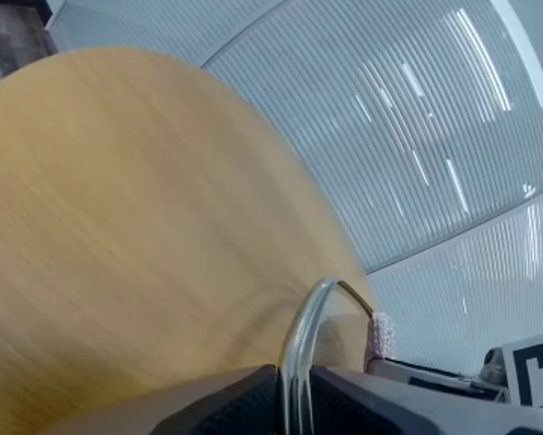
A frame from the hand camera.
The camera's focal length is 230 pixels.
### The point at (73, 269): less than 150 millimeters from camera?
Yep.

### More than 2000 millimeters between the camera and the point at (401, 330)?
Nope.

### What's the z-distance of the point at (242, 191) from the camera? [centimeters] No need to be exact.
29

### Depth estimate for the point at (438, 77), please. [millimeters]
633

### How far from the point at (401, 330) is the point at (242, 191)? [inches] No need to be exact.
44

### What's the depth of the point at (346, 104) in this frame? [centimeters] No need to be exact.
75

